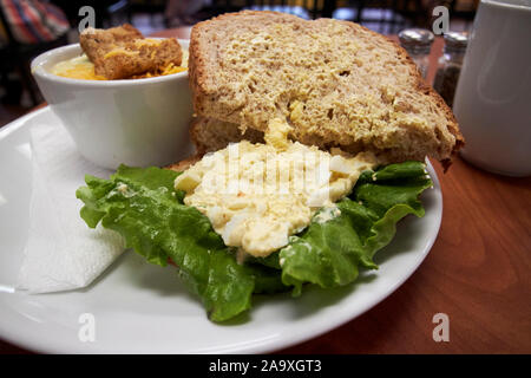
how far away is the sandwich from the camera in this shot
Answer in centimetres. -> Roughly 21.3 cm.
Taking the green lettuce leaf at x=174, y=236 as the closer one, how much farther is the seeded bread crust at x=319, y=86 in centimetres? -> Roughly 4.1 cm.
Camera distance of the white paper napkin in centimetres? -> Roughly 22.5 cm.
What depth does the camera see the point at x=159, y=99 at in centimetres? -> Roughly 25.4 cm.
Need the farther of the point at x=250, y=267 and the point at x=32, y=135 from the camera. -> The point at x=32, y=135.
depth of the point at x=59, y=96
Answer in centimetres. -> Roughly 25.0 cm.
